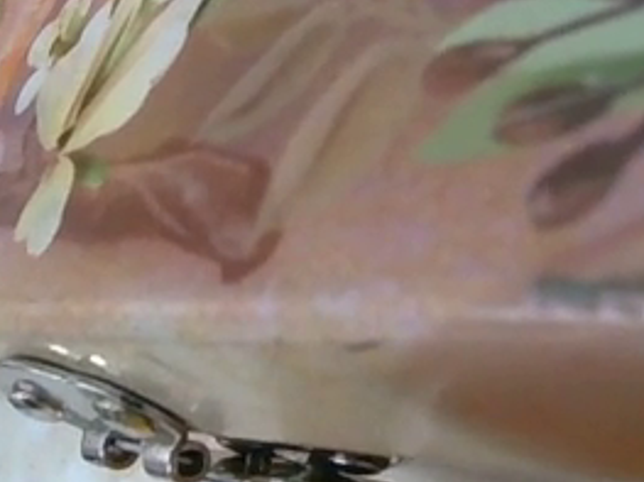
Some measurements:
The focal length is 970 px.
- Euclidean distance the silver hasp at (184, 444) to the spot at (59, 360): 0.6 in
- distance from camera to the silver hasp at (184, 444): 3.5 in
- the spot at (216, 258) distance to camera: 2.2 in
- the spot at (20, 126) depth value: 3.5 in
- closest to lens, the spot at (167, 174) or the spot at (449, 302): the spot at (449, 302)
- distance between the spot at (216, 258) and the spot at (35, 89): 1.6 in
